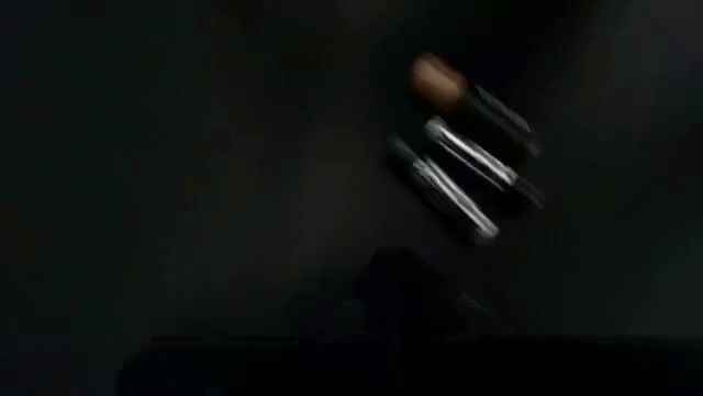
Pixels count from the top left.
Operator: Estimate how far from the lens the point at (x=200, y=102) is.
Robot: I'd estimate 13.0 cm.
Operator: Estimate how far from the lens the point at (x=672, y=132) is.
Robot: I'd estimate 13.7 cm.
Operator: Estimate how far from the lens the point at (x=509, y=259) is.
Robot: I'd estimate 11.9 cm.
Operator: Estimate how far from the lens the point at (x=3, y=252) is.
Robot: I'd estimate 11.1 cm.
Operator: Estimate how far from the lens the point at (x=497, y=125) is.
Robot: I'd estimate 12.2 cm.
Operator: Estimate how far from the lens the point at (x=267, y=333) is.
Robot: I'd estimate 10.8 cm.
